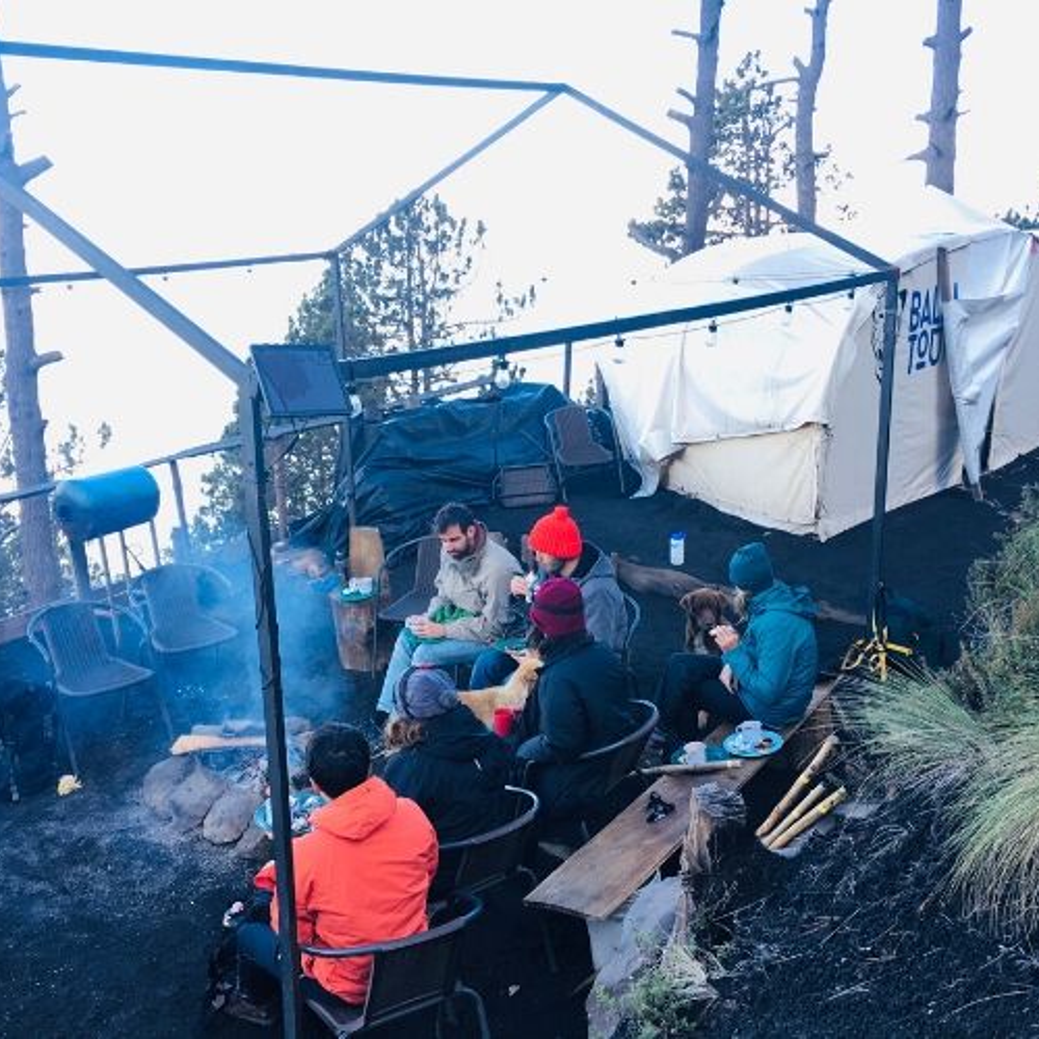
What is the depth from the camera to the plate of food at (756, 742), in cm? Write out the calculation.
Edge pixels: (722, 746), (783, 739)
Physical size across the line of sight ≈ 27.6 cm
Size in the image = sqrt((783 - 722)^2 + (746 - 739)^2) = 61 px
Focal length ≈ 1050 px
Depth = focal length * physical size / size in the image = 1050 * 27.6 / 61 = 475.1 cm
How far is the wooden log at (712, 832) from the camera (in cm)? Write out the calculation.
Edge pixels: (716, 782), (699, 876)
Physical size across the line of sight ≈ 32.4 cm
Size in the image = sqrt((716 - 699)^2 + (876 - 782)^2) = 96 px
Depth = focal length * physical size / size in the image = 1050 * 32.4 / 96 = 354.4 cm
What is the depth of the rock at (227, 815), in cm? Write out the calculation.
Edge pixels: (248, 787), (211, 844)
Physical size across the line of sight ≈ 34.5 cm
Size in the image = sqrt((248 - 211)^2 + (844 - 787)^2) = 68 px
Depth = focal length * physical size / size in the image = 1050 * 34.5 / 68 = 532.7 cm
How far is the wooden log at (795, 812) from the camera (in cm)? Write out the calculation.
Edge pixels: (763, 843), (825, 785)
Physical size across the line of sight ≈ 32.1 cm
Size in the image = sqrt((825 - 763)^2 + (843 - 785)^2) = 85 px
Depth = focal length * physical size / size in the image = 1050 * 32.1 / 85 = 396.5 cm
